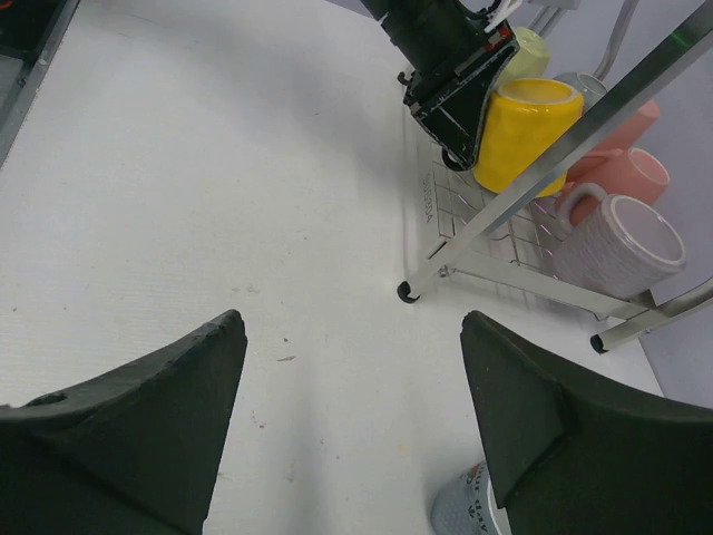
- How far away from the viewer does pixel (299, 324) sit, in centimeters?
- 37.6 cm
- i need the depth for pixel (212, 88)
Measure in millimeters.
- 485 mm
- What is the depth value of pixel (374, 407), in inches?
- 14.3 in
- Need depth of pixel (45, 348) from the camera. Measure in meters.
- 0.290 m
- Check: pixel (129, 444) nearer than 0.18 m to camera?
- yes
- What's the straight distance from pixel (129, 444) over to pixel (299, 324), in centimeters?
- 30.2 cm
